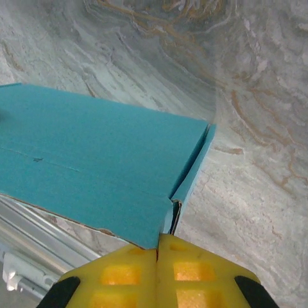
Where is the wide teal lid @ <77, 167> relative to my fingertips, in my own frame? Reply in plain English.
3.5 centimeters to the left, 1.9 centimeters up and 3.0 centimeters forward from the fingertips.

